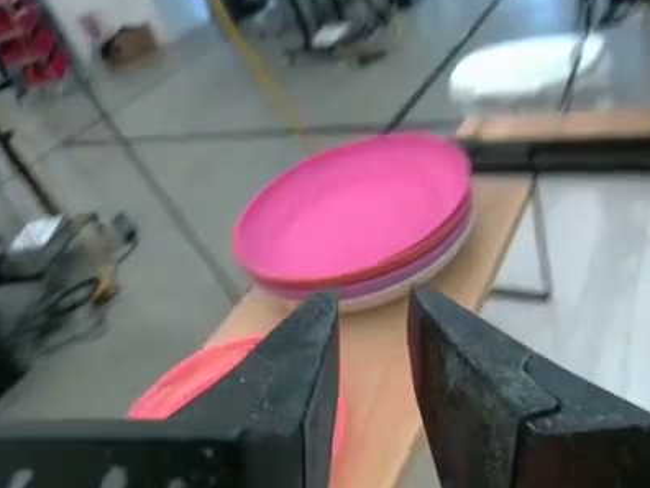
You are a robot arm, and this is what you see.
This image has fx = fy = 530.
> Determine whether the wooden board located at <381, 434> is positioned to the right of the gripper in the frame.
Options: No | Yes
Yes
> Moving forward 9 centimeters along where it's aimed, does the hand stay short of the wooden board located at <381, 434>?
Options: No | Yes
Yes
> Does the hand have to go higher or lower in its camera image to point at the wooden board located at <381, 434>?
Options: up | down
down
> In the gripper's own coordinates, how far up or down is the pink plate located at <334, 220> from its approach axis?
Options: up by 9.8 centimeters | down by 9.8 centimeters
down by 9.8 centimeters
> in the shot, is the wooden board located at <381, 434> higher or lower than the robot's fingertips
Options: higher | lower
lower
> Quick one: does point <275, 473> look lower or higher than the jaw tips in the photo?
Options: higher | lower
lower
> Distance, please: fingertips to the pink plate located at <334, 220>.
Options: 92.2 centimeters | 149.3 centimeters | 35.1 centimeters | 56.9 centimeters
35.1 centimeters
